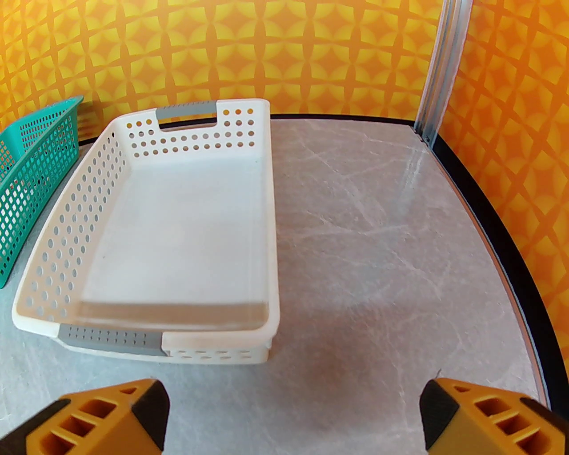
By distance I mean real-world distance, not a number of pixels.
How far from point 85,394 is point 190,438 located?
0.492ft

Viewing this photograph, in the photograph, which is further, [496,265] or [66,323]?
[496,265]

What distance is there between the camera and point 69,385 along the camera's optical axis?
0.610 ft

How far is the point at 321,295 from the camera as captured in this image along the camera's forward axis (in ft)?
0.85

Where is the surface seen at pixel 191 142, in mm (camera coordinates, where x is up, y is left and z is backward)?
(132, 125, -354)

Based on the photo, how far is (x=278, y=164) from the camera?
37.6cm

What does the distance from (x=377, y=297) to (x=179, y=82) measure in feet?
1.44

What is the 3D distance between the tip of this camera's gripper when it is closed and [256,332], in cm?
6.3

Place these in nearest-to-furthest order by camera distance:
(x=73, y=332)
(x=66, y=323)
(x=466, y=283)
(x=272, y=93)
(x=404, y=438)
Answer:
(x=73, y=332), (x=404, y=438), (x=66, y=323), (x=466, y=283), (x=272, y=93)

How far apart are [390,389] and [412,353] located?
0.04 metres

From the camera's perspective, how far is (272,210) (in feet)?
0.68

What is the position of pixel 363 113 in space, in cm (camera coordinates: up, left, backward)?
(23.7, -13.5, -49.2)

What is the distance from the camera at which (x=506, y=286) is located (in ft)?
0.89

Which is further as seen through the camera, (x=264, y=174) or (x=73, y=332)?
(x=264, y=174)

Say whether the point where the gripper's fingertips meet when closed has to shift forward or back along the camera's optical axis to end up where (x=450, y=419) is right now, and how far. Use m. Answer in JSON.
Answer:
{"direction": "back", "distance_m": 0.023}

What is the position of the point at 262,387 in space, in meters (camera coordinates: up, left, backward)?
(-0.108, 0.021, -0.208)

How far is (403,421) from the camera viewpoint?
0.19m

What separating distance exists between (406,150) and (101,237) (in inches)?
17.15

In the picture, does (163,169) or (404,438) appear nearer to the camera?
(404,438)

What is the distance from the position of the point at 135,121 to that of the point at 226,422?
0.35 m

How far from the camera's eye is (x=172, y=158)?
365mm

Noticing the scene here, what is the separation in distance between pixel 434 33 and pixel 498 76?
0.490ft

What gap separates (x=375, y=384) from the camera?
209mm

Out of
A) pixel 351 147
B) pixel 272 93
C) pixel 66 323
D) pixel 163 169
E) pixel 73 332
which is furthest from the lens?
pixel 272 93

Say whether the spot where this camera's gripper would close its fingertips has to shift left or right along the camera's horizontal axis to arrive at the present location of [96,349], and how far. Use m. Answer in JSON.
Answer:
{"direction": "left", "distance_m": 0.123}

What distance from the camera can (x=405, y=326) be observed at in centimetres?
24.1

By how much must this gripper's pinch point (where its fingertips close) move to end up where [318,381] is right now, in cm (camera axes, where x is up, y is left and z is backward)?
(-5.5, -2.0, -12.2)
